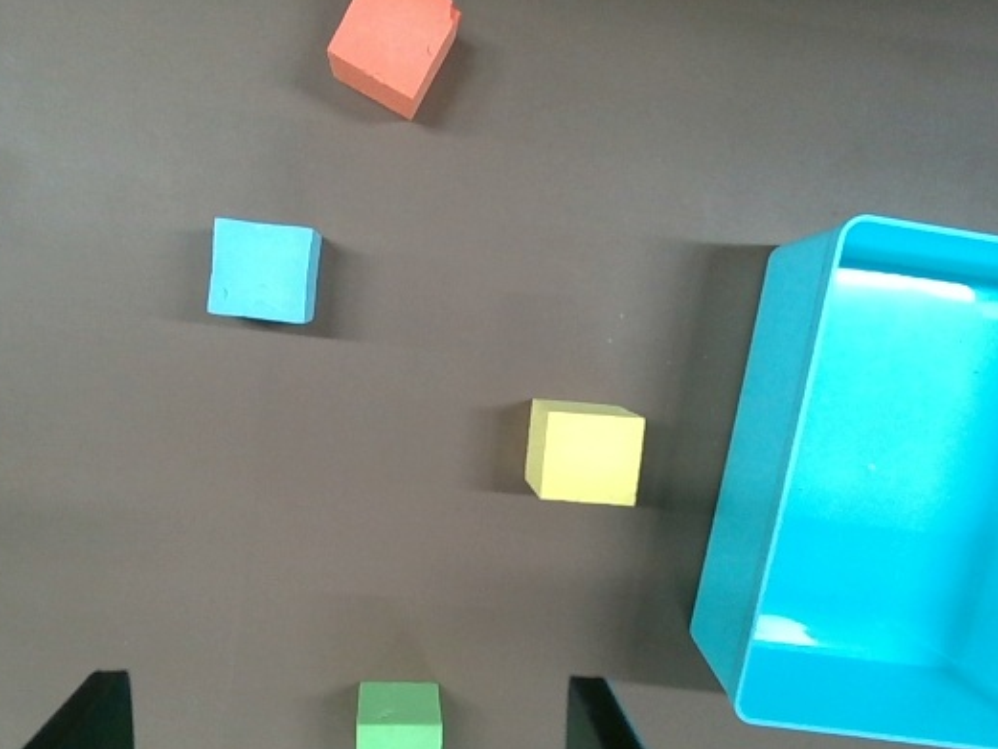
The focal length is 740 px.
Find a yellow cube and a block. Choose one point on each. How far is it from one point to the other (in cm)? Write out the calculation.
Yellow cube: at (585, 447), depth ≈ 48.0 cm
Block: at (393, 37), depth ≈ 45.0 cm
Offset across the image ≈ 28.0 cm
Depth offset = 48.0 − 45.0 = 3.0 cm
Total distance = √(offset across the image² + depth offset²) = √(28.0² + 3.0²) = 28.2 cm
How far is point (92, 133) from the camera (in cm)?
50.6
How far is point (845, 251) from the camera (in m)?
0.502
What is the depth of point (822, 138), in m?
0.516
